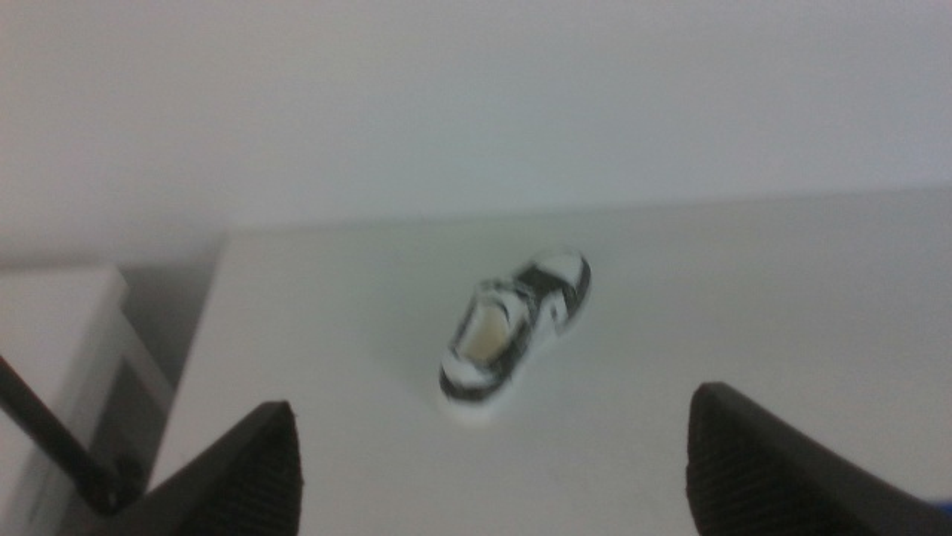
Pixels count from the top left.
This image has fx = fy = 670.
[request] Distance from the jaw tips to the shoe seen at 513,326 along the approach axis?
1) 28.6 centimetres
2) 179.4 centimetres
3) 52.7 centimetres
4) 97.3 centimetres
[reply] 1
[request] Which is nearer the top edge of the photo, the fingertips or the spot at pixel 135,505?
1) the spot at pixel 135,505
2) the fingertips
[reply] 2
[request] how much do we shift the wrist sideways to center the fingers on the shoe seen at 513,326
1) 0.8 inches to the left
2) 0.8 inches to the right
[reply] 2
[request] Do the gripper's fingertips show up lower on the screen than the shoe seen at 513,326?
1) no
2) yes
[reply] 2
